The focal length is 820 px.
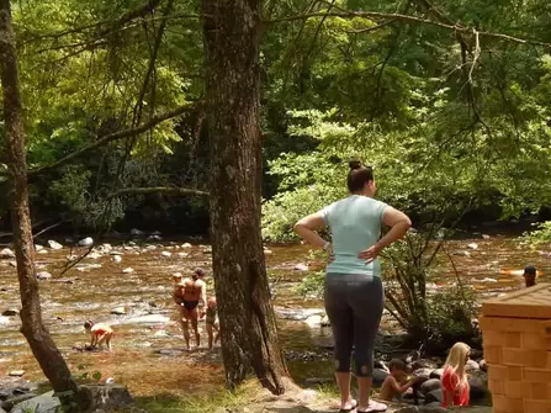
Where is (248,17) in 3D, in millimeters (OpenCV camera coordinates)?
(-172, -1237, 5509)

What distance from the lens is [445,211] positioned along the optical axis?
421 inches

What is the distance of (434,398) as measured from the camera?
8.32 m

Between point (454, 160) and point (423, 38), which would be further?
point (423, 38)

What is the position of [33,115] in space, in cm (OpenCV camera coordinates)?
(-202, -76, 719)

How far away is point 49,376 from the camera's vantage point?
6.27m

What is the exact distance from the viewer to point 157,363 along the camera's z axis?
35.3 ft

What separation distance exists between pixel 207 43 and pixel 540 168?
5.61 metres

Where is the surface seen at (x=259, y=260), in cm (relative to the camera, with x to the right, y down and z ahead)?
(-11, 38, 570)

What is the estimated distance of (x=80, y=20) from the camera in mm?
7483

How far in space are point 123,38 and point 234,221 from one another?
6.29ft

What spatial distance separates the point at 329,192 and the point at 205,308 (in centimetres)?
292

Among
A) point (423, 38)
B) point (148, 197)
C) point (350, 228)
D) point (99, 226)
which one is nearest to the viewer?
point (350, 228)

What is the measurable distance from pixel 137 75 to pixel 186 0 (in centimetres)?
418

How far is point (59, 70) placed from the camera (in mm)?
6839

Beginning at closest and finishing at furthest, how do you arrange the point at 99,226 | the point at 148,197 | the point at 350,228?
the point at 350,228 < the point at 99,226 < the point at 148,197

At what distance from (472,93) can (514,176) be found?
409 cm

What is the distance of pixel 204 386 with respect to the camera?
9376 millimetres

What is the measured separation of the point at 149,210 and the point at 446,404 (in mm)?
20110

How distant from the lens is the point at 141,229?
2601 centimetres

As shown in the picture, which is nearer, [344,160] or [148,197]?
[344,160]

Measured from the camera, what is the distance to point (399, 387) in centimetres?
781
